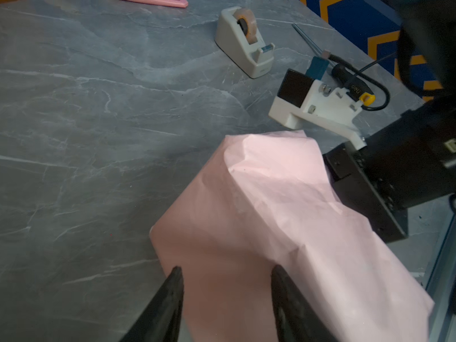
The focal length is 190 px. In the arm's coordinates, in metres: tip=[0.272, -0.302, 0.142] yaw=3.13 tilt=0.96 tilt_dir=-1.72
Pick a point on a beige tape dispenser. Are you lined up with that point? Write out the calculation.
Beige tape dispenser: at (246, 44)
Where the gripper would land, going straight down: (203, 276)
Gap right in the image ≈ 0.053 m
Gap up in the image ≈ 0.329 m
Image right, in the arm's axes = (cos(yaw), sin(yaw)) = (cos(3.13), sin(3.13)) = (-1.000, 0.012)
Image up, in the arm's axes = (-sin(yaw), cos(yaw)) = (-0.012, -1.000)
Move = gap right * image right + gap up * image up = 0.053 * (-1.000, 0.012) + 0.329 * (-0.012, -1.000) = (-0.057, -0.328) m
New position = tip + move = (0.272, -0.302) + (-0.057, -0.328) = (0.215, -0.630) m
Length of the move = sqrt((-0.057)^2 + (-0.328)^2) = 0.333 m
Lined up (within 0.02 m)? 0.333 >= 0.02, so no
